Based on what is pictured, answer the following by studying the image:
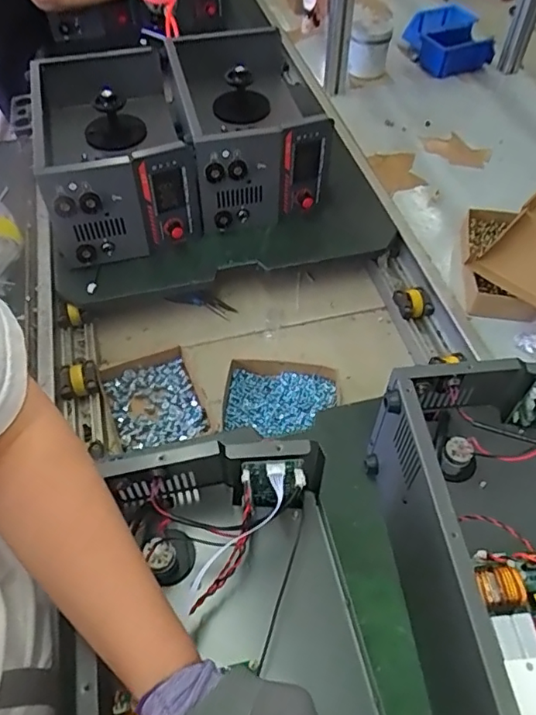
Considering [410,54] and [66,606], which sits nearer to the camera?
[66,606]

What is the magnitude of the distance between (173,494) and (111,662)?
0.221m

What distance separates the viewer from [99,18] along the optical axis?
127.1 centimetres

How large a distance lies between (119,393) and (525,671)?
0.627m

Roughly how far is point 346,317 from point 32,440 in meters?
0.647

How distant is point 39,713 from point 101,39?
1.382 m

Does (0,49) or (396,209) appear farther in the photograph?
(0,49)

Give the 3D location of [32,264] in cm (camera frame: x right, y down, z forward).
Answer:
(-39.9, -15.7, 91.7)

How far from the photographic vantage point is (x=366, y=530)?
2.101 feet

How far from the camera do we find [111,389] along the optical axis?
2.750 ft

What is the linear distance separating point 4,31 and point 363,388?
121.6cm

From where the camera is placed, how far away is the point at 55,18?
1.286m

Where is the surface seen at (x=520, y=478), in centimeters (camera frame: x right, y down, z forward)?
(27.6, 13.2, 59.1)

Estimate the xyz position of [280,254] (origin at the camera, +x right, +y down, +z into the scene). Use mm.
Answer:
(22, -176, 931)

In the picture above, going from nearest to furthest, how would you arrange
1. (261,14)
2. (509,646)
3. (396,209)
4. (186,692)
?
(186,692) → (509,646) → (396,209) → (261,14)

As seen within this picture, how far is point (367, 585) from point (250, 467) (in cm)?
21.4

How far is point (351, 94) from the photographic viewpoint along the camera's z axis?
1189 mm

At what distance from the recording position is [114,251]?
2.860 ft

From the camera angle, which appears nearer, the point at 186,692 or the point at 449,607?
the point at 186,692

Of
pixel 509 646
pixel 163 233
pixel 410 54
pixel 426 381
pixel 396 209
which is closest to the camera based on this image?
pixel 509 646

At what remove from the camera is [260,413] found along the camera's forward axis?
2.657ft

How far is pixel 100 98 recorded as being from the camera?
90.5 cm

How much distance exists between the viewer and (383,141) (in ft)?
3.771
